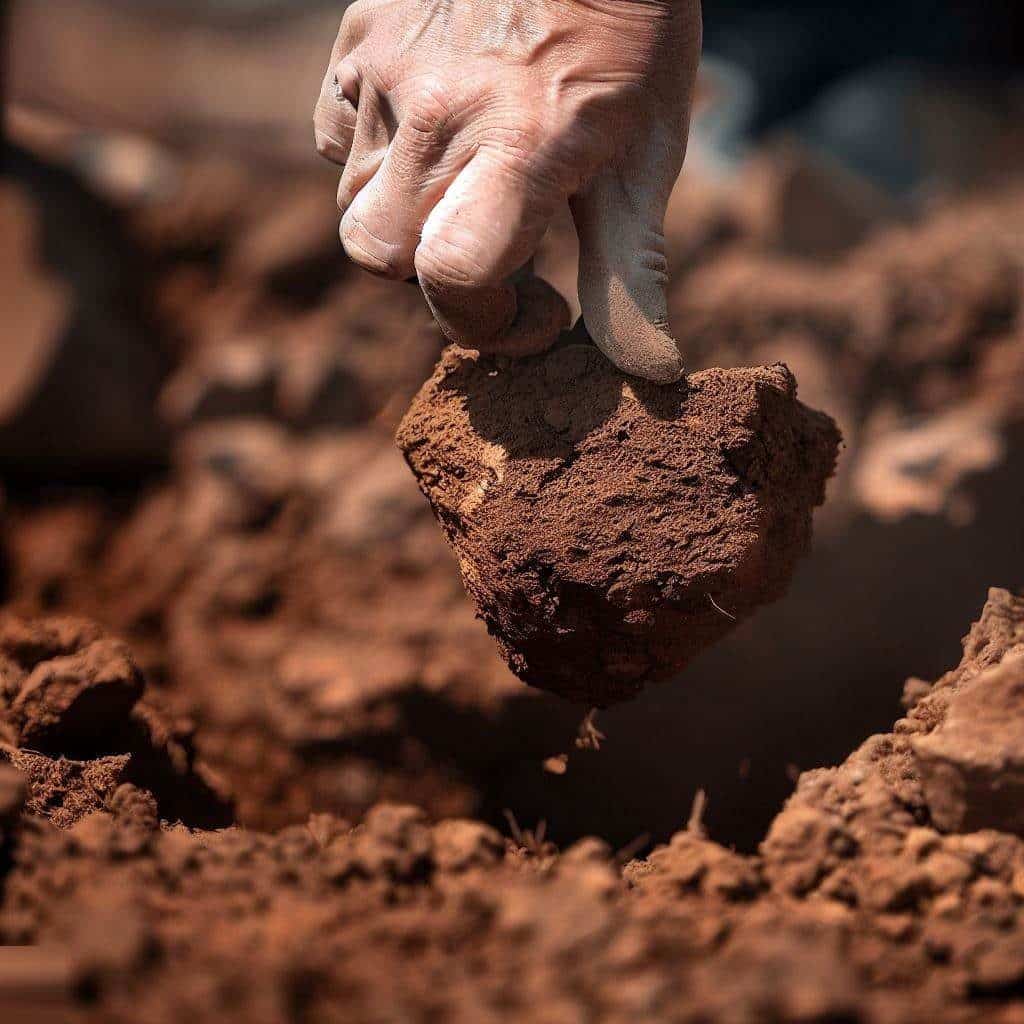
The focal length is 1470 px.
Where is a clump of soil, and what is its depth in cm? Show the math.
Pixel: (616, 507)
Edges: (420, 485), (810, 522)
Size in pixels = √((810 − 420)² + (522 − 485)²) = 392 px
Real size ≈ 9.6 cm
Depth = focal length × real size ÷ size in pixels = 1470 × 9.6 ÷ 392 = 36.0 cm
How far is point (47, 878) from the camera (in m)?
0.307
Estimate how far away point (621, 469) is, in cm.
35.7
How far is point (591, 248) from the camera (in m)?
0.357
